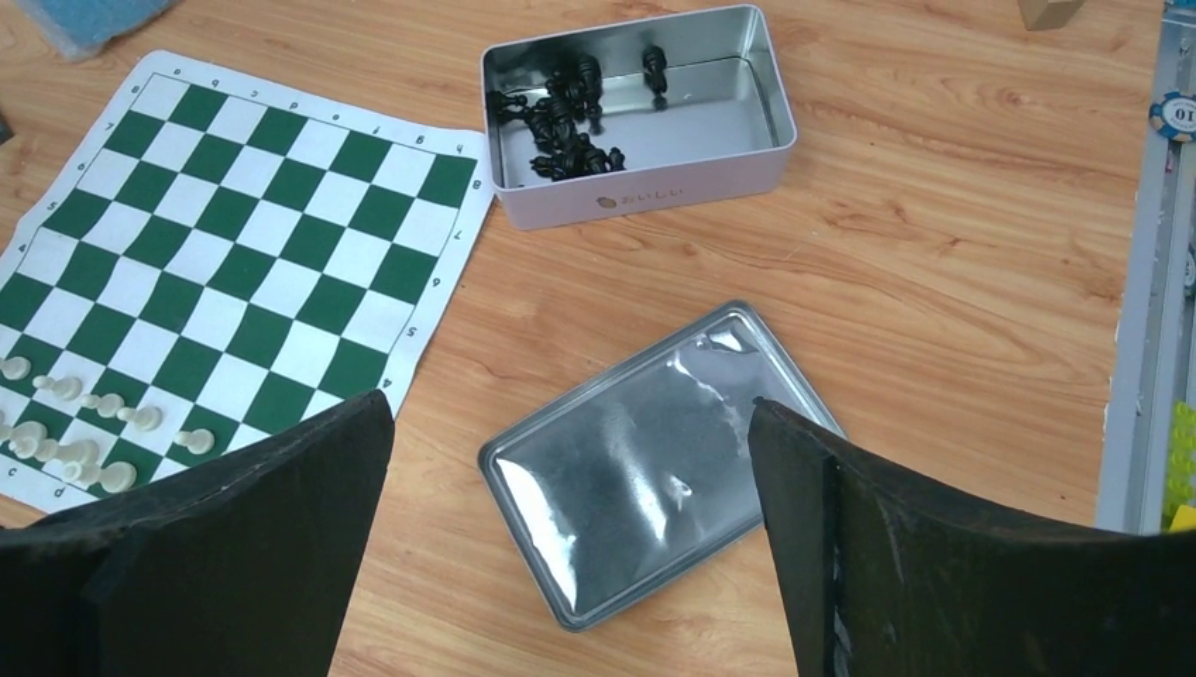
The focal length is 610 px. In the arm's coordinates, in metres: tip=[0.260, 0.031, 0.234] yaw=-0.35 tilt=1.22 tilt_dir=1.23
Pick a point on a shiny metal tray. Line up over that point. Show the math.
Shiny metal tray: pixel (617, 473)
Going straight down, the gripper lands at: (603, 489)
Error right in the picture ~ 0.008 m
Error up in the picture ~ 0.009 m
Picture right, in the arm's axes = (cos(yaw), sin(yaw)) = (cos(-0.35), sin(-0.35)) = (0.939, -0.343)
Picture up, in the arm's axes = (-sin(yaw), cos(yaw)) = (0.343, 0.939)
Move = error right * picture right + error up * picture up = 0.008 * (0.939, -0.343) + 0.009 * (0.343, 0.939) = (0.011, 0.006) m
Goal = tip + move = (0.260, 0.031) + (0.011, 0.006) = (0.271, 0.037) m
Length of the move = sqrt(0.011**2 + 0.006**2) = 0.013 m
Lined up already (within 0.02 m)? 0.013 < 0.02, so yes
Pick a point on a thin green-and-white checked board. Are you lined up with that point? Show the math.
Thin green-and-white checked board: pixel (234, 257)
Going straight down, the gripper lands at: (603, 489)
Error right in the picture ~ -0.259 m
Error up in the picture ~ 0.161 m
Picture right, in the arm's axes = (cos(yaw), sin(yaw)) = (cos(-0.35), sin(-0.35)) = (0.939, -0.343)
Picture up, in the arm's axes = (-sin(yaw), cos(yaw)) = (0.343, 0.939)
Move = error right * picture right + error up * picture up = -0.259 * (0.939, -0.343) + 0.161 * (0.343, 0.939) = (-0.188, 0.240) m
Goal = tip + move = (0.260, 0.031) + (-0.188, 0.240) = (0.072, 0.271) m
Length of the move = sqrt((-0.188)**2 + 0.240**2) = 0.305 m
Lined up (within 0.02 m)? 0.305 >= 0.02, so no
